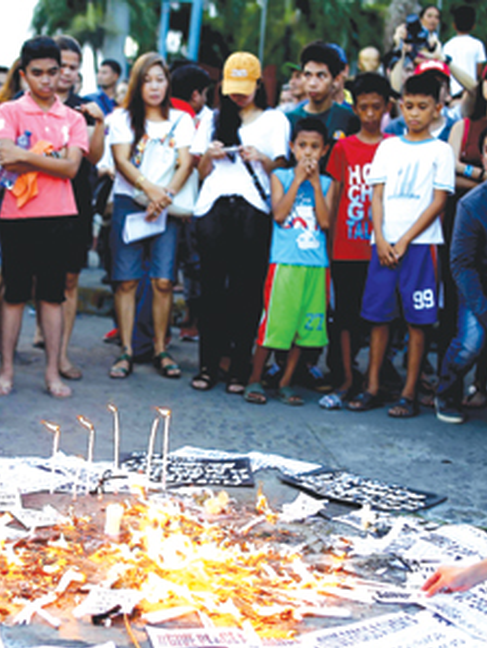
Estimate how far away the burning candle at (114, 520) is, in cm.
348.2
